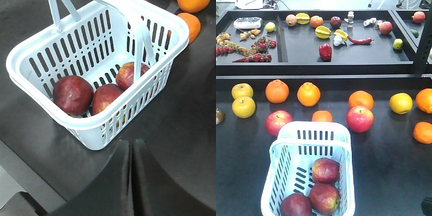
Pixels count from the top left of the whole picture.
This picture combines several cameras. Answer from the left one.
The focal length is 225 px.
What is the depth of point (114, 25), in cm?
46.7
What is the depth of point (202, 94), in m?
0.479
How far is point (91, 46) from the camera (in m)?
0.458
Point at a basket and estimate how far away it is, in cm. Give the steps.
Location: (179, 26)
Opposite edges: (51, 13), (152, 98)
Size in the image = sqrt((152 - 51)**2 + (98 - 13)**2) = 132 px
Actual size ~ 22.6 cm
Distance from the camera = focal length * actual size / size in the image = 225 * 22.6 / 132 = 38.5 cm
